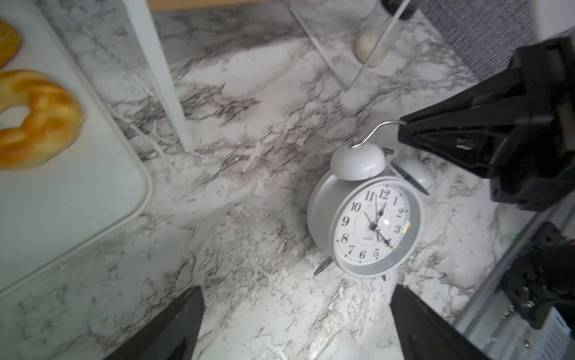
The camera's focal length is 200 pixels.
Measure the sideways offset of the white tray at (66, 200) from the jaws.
Left by 0.215 meters
